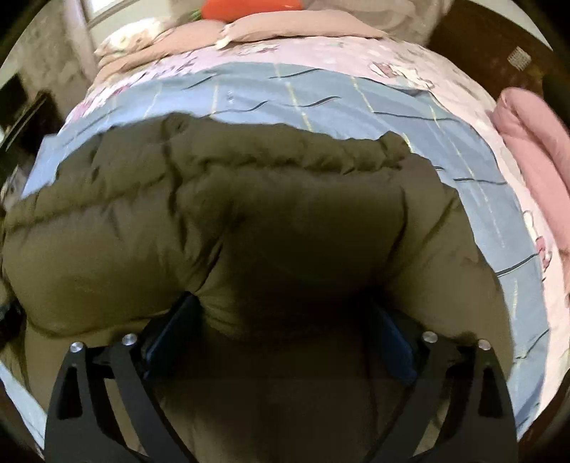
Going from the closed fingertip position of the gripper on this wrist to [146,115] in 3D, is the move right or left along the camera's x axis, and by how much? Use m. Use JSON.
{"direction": "left", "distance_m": 0.299}

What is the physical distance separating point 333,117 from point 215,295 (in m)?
0.324

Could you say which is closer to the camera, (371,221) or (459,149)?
(371,221)

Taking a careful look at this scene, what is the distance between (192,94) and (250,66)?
16.8cm

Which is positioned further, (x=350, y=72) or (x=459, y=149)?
(x=350, y=72)

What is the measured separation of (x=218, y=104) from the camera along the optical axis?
350mm

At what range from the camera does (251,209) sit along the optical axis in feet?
0.321

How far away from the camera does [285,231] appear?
0.096 meters

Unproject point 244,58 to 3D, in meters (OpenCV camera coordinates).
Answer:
(-0.113, -0.523, 0.497)

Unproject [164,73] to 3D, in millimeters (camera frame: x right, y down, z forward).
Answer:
(-394, -533, 506)

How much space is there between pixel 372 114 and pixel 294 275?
347 mm

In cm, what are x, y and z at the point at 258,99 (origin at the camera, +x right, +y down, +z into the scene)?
(-4.3, -24.7, 34.9)

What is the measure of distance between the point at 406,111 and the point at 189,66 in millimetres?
638

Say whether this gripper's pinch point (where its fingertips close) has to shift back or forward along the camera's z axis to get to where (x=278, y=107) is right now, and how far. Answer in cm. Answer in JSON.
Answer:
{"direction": "forward", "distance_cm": 19.9}

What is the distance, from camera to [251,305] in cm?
10.1

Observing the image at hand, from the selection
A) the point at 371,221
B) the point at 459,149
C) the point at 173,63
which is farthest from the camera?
the point at 173,63

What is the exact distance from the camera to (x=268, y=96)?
35.3 centimetres

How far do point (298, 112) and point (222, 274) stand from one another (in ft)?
1.026

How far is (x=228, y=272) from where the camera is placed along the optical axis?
0.098 meters

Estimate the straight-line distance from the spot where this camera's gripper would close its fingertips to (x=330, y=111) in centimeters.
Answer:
31.7

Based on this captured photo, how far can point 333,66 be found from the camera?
439mm

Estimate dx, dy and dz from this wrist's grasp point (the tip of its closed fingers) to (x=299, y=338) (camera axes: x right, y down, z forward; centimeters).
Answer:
(0.8, 1.9, -2.3)

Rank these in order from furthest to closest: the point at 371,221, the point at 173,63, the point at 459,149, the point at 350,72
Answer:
1. the point at 173,63
2. the point at 350,72
3. the point at 459,149
4. the point at 371,221

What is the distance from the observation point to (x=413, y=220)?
10.0 cm

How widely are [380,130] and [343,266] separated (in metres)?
0.292

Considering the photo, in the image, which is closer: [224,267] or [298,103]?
[224,267]

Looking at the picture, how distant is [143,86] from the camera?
1.427 feet
